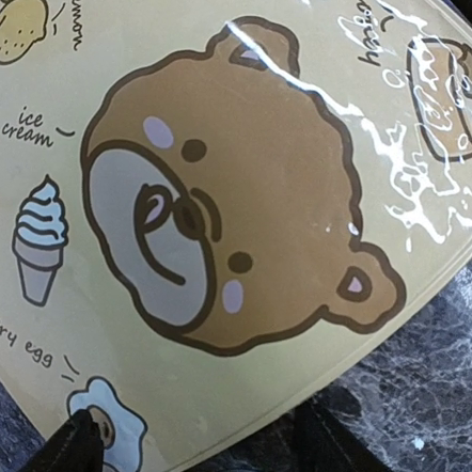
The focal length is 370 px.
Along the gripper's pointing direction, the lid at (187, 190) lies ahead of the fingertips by 22 millimeters.
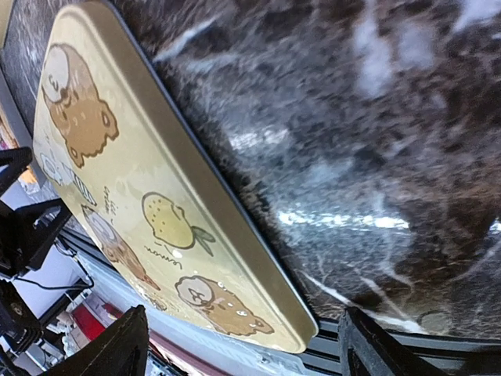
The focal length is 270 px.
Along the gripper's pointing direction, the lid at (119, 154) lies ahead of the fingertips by 27 millimeters.
